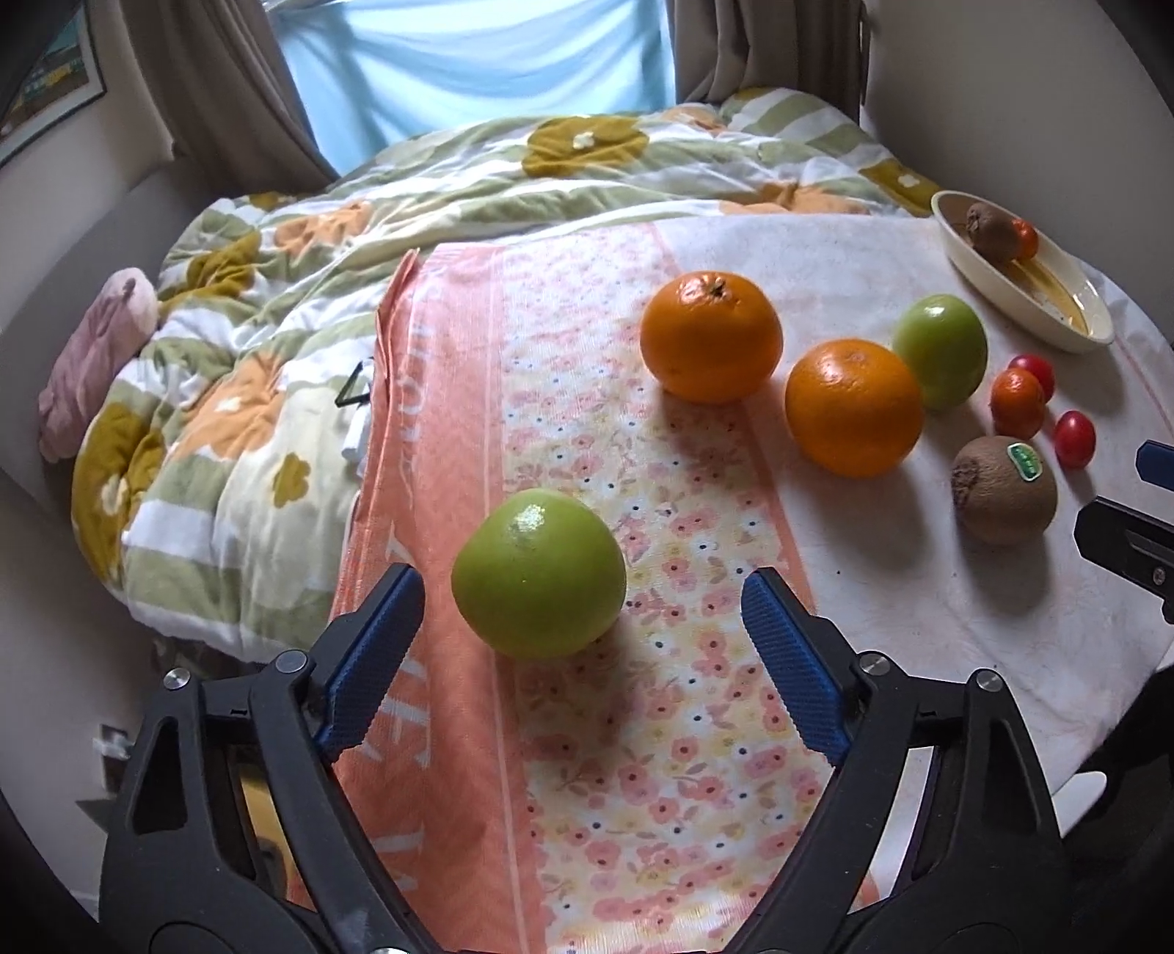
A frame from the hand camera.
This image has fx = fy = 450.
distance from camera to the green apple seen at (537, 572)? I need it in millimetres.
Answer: 115 mm
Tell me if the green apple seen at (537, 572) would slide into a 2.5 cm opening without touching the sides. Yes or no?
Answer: no
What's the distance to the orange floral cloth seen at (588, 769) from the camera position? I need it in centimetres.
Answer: 11.9 cm
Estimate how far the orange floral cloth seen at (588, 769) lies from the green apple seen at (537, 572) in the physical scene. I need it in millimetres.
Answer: 72 mm
